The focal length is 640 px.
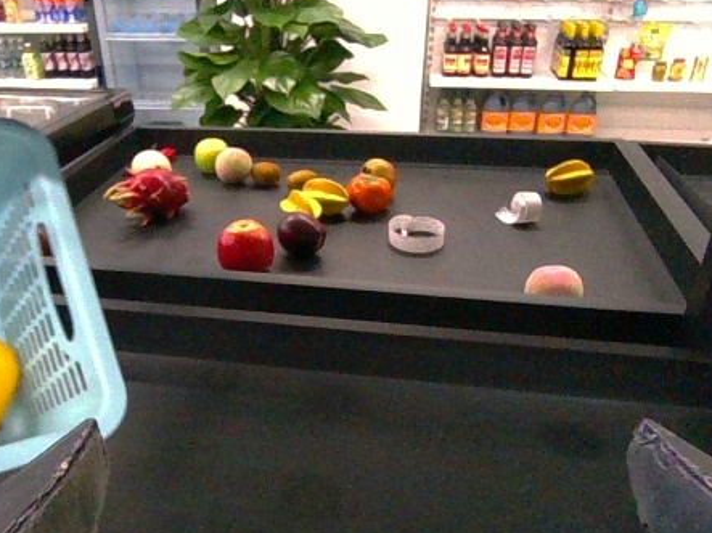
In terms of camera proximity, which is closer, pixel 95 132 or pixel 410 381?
pixel 410 381

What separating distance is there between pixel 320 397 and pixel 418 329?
0.147 meters

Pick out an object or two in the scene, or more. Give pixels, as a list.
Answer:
- shelf goods (577, 56)

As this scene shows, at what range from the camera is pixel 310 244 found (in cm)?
107.4

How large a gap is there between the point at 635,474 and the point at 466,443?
0.641m

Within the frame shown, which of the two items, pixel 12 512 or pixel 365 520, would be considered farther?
pixel 365 520

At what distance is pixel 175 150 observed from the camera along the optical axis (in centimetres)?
152.6

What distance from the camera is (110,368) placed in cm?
45.2

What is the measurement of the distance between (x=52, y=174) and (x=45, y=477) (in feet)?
1.579

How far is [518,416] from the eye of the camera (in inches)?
29.84

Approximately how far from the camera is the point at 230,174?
4.369 feet

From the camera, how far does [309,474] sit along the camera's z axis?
667 millimetres

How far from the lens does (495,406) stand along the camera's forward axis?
2.528 ft

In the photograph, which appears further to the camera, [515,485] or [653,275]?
[653,275]

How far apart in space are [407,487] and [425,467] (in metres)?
0.034

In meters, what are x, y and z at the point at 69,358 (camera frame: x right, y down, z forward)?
(-0.229, 0.074, 0.493)

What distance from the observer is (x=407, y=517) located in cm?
62.5

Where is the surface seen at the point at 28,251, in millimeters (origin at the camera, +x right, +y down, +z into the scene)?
(-288, -14, 539)
